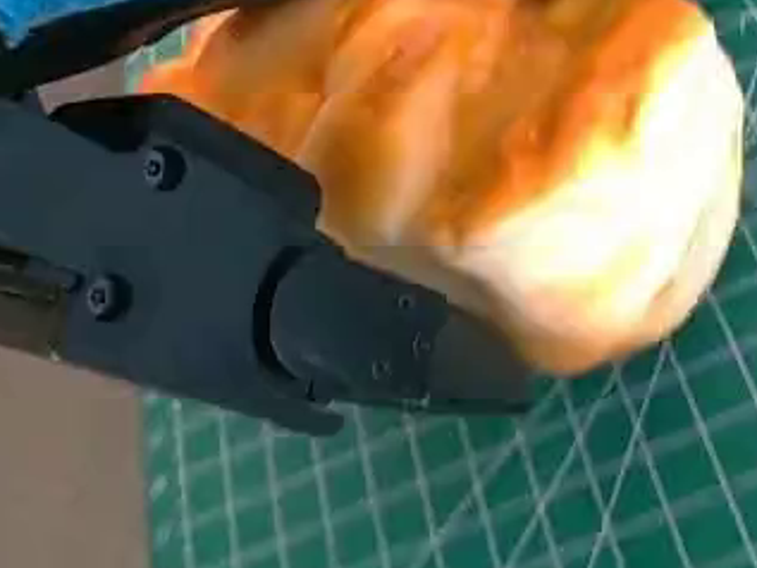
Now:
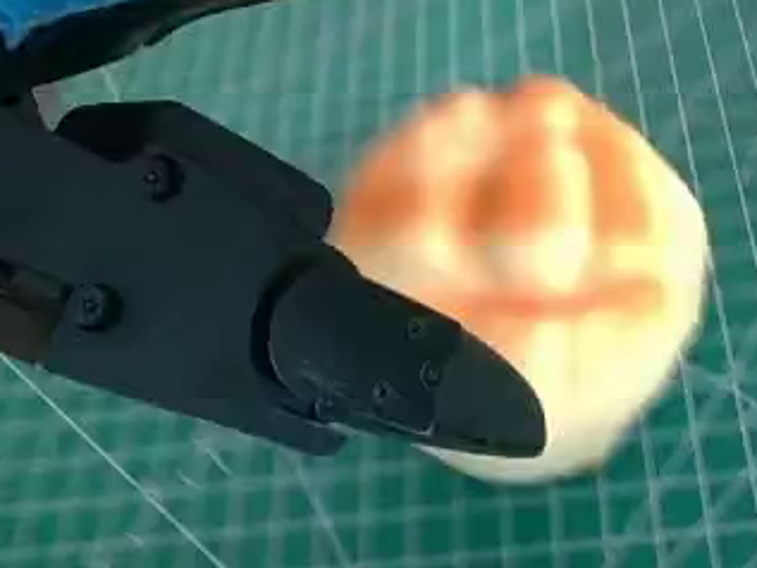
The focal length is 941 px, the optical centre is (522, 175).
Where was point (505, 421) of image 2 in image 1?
on the gripper
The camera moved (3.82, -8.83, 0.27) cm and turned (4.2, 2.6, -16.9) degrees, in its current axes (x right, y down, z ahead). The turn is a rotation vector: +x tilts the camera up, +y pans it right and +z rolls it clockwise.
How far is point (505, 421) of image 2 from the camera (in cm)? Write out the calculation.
Match in image 1: it moves with the camera, so can't triangulate
Depth by eye ≈ 11.5 cm
